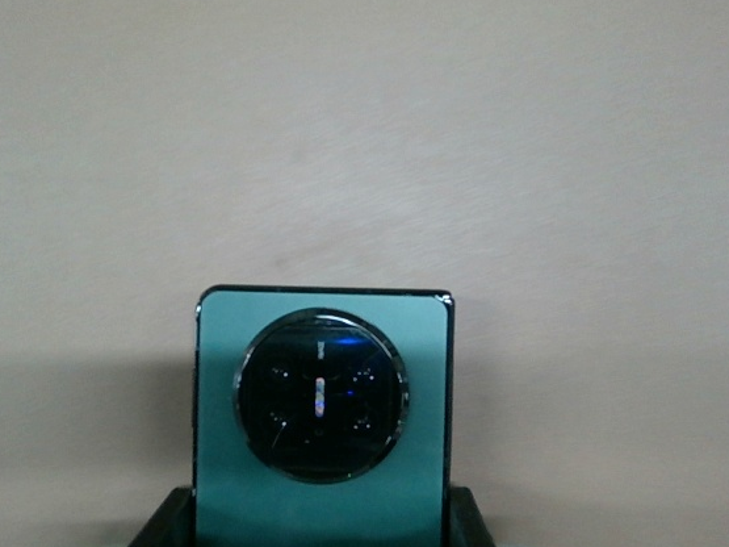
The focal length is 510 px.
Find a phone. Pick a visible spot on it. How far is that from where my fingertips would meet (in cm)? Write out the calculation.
Where the fingertips would meet: at (320, 507), depth ≈ 16.4 cm
Phone: at (323, 388), depth ≈ 12.8 cm
Ahead = object depth − fingertip depth = 12.8 − 16.4 = -3.6 cm
Right of the fingertips ≈ 0.3 cm
Down from the fingertips ≈ -4.4 cm
Total distance = √(ahead² + right² + down²) = √((-3.6)² + 0.3² + (-4.4)²) = 5.7 cm
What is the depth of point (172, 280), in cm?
14.7
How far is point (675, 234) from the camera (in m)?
0.156
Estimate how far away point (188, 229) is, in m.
0.147
